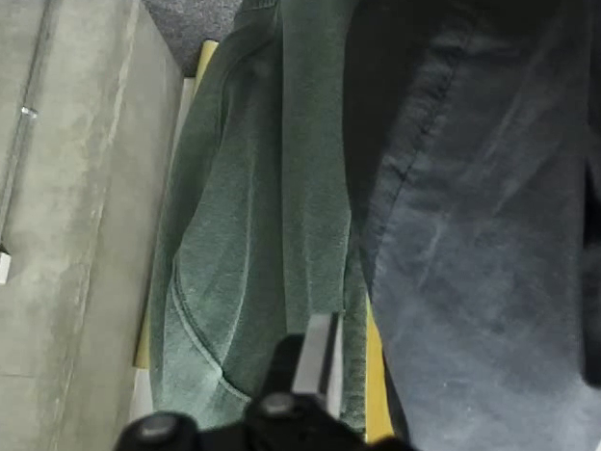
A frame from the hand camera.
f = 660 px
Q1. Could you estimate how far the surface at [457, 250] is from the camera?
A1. 0.17 m

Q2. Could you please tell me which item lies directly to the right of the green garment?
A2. A dark gray garment

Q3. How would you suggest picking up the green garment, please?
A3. Pinch a fold and lift gently

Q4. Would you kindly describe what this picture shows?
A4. A close view from a gripper shows a green garment beside a dark gray one, with bits of yellow visible near them and a gray concrete-like surface on the left.

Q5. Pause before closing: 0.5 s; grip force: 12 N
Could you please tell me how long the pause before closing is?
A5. The pause before closing is 0.5 s.

